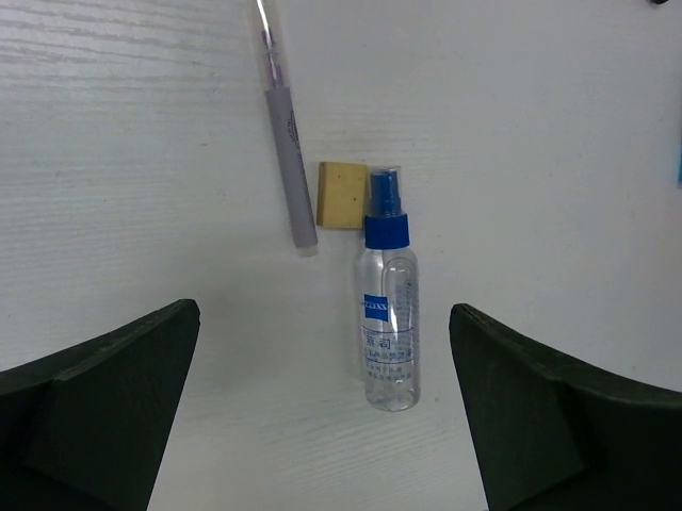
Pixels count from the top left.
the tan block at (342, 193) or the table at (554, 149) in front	tan block
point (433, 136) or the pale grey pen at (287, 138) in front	pale grey pen at (287, 138)
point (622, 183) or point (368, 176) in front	point (368, 176)
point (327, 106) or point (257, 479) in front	point (327, 106)
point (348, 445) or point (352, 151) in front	point (352, 151)
